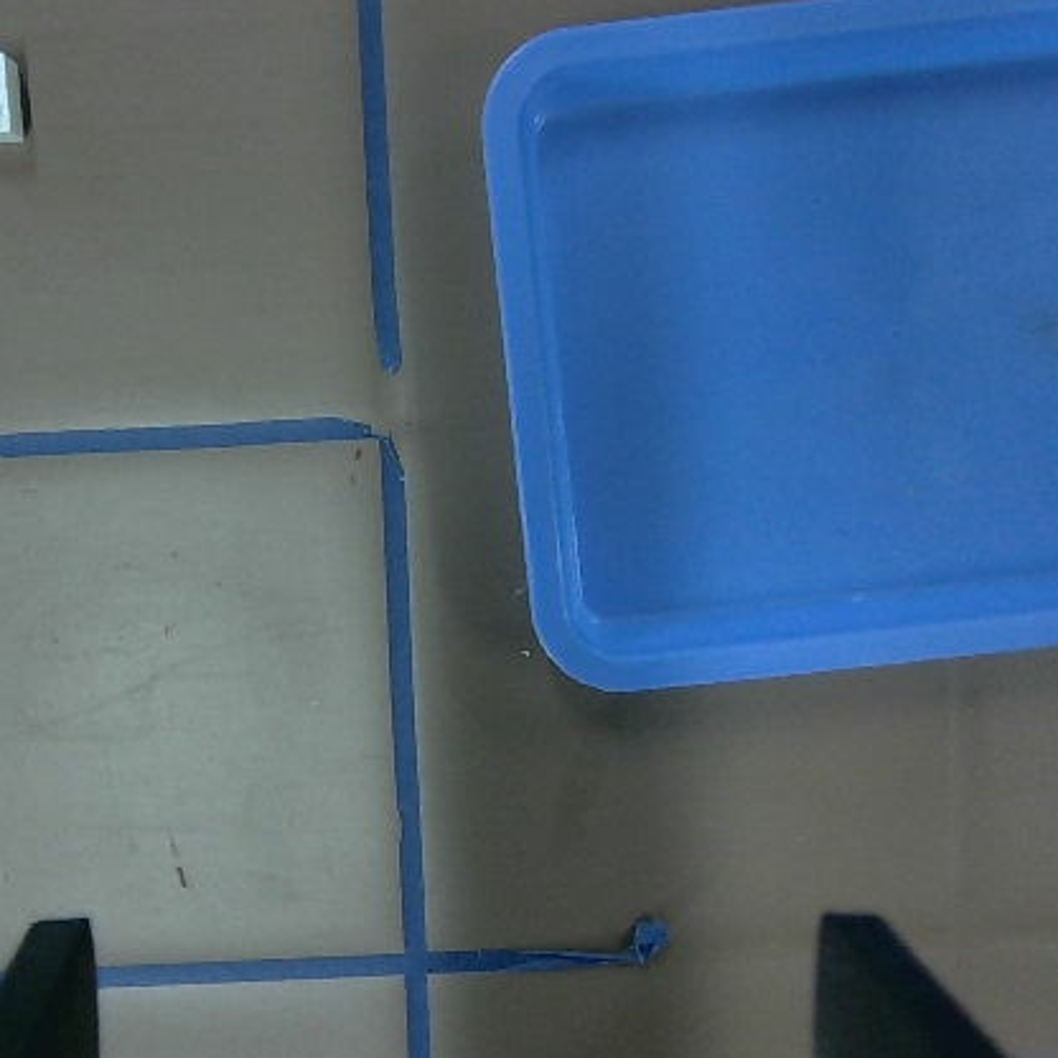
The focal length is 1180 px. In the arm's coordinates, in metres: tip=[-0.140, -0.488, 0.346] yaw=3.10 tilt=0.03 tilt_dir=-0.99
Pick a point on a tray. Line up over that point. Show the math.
Tray: pixel (835, 258)
Where the gripper would land: (415, 574)
Gap right in the image ≈ 0.177 m
Gap up in the image ≈ 0.132 m
Image right, in the arm's axes = (cos(yaw), sin(yaw)) = (cos(3.10), sin(3.10)) = (-0.999, 0.042)
Image up, in the arm's axes = (-sin(yaw), cos(yaw)) = (-0.042, -0.999)
Move = gap right · image right + gap up · image up = 0.177 · (-0.999, 0.042) + 0.132 · (-0.042, -0.999) = (-0.182, -0.124) m
New position = tip + move = (-0.140, -0.488) + (-0.182, -0.124) = (-0.322, -0.612) m
Length of the move = √((-0.182)² + (-0.124)²) = 0.220 m
Lined up to begin with (within 0.02 m)? 0.220 ≥ 0.02, so no
